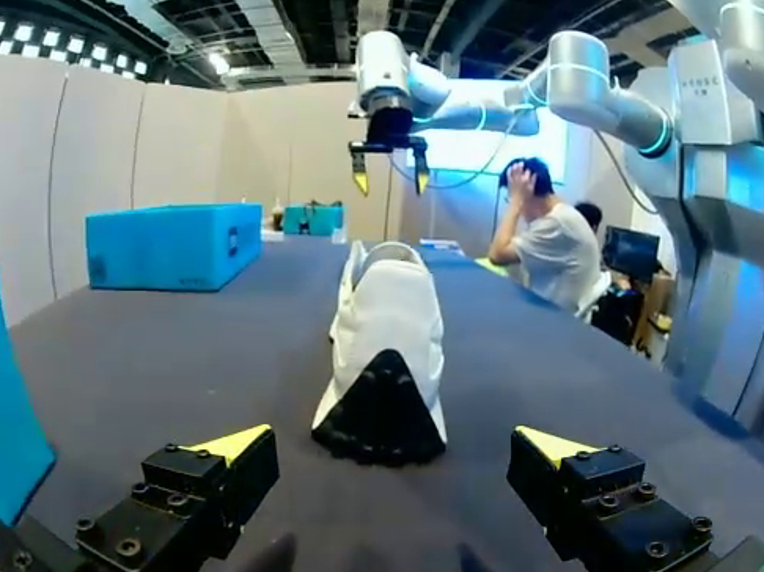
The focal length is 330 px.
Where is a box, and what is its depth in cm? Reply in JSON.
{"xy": [305, 219], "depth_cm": 178.1}
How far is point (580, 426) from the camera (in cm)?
24.2
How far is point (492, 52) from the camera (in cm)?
424.2
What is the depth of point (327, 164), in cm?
236.6
